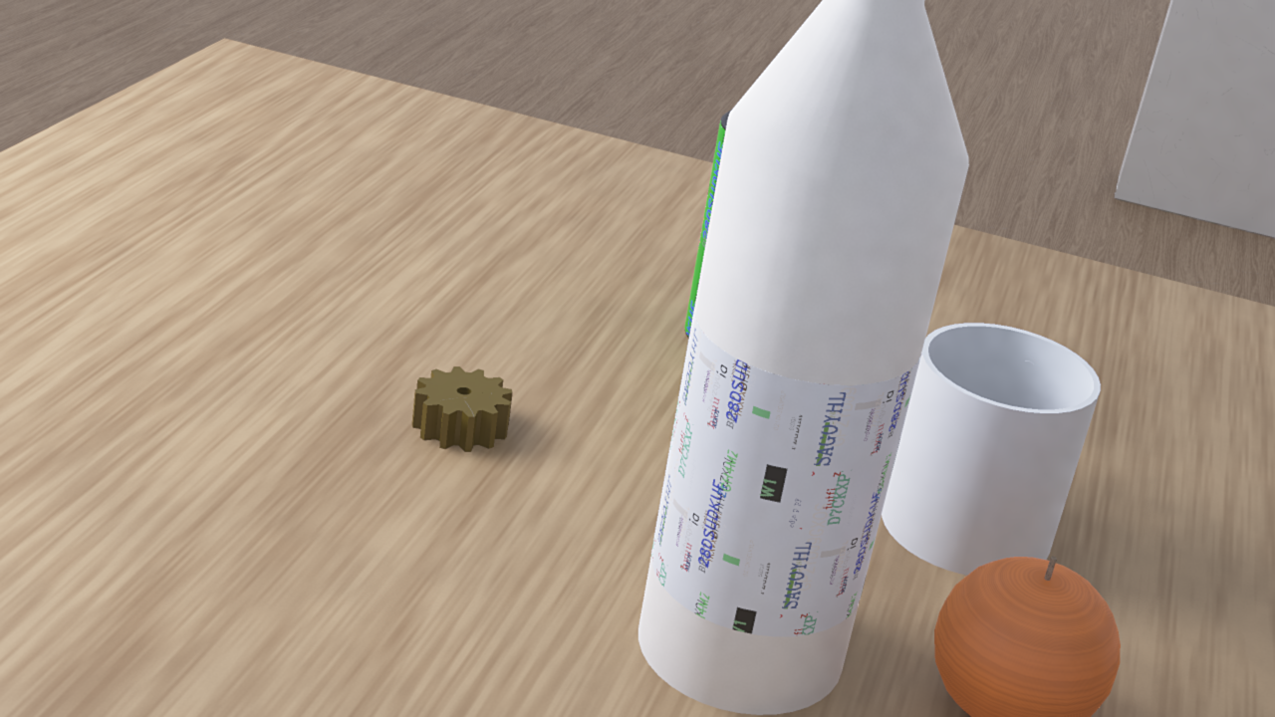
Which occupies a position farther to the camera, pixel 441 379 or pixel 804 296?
pixel 441 379

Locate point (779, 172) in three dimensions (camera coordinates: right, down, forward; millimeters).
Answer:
(49, -64, 589)

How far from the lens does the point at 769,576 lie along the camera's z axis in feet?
2.16

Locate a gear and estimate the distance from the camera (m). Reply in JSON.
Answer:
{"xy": [461, 408], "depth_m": 0.829}

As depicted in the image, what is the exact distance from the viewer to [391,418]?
2.790ft

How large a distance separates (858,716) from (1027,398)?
0.695 feet

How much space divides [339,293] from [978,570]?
0.42 metres

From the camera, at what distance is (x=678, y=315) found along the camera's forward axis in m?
0.99

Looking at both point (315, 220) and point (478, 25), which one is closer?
point (315, 220)

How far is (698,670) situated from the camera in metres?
0.69

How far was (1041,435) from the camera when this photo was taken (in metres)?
0.77

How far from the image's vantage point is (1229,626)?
0.79 metres

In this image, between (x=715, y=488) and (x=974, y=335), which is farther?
(x=974, y=335)

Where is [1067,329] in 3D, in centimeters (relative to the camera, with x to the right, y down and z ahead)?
(26.2, -1.8, 104.8)

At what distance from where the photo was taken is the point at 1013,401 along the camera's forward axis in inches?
33.17

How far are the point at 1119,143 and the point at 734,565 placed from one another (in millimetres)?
3043

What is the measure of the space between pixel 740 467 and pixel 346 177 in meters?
0.53

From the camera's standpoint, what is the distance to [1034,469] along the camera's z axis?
77.4 cm
